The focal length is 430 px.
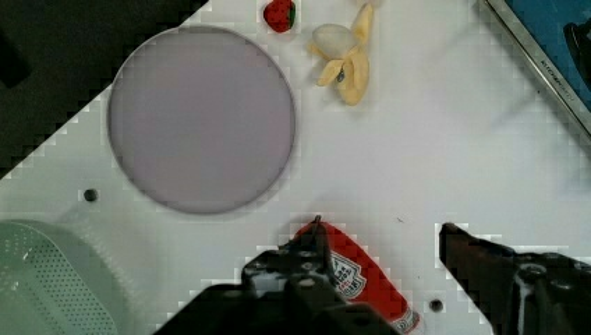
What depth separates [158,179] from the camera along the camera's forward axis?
54.6 centimetres

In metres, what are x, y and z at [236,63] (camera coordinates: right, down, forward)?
(-0.083, -0.125, 0.540)

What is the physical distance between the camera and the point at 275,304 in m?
0.109

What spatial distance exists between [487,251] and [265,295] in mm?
83

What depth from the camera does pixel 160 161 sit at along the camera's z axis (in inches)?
21.39

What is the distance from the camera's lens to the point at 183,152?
54.3cm

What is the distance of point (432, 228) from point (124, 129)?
1.358 ft

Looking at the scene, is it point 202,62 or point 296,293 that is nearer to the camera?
point 296,293

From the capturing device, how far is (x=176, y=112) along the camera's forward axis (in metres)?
0.538

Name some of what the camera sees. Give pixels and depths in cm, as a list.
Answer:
- ketchup bottle (358,275): 55.2 cm

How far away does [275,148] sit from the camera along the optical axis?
0.553m

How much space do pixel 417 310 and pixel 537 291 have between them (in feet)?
1.621

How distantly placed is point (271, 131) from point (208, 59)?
11.7cm

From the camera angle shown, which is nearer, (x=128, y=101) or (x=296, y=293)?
(x=296, y=293)

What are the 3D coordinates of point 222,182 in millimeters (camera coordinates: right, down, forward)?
(-102, 23, 549)

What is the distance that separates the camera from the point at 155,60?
20.82 inches

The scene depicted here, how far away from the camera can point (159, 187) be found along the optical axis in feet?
1.797

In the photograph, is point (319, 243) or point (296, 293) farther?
point (319, 243)
